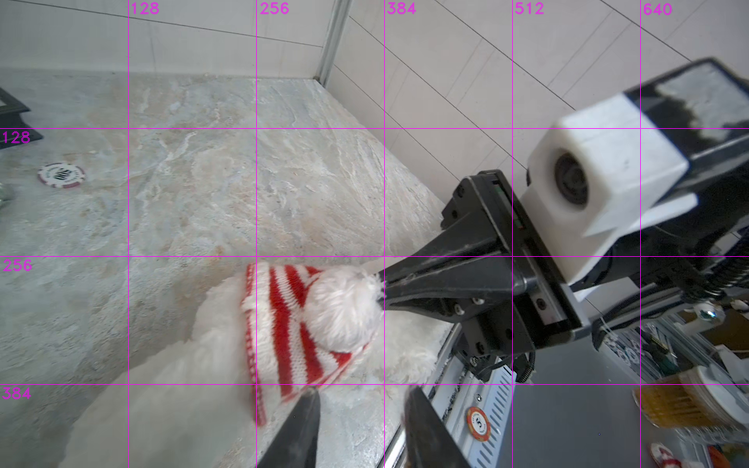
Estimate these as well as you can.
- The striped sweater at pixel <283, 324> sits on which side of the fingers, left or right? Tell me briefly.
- The striped sweater at pixel <283, 324> is positioned to the gripper's left.
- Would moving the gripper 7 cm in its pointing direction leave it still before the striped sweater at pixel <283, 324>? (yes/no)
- no
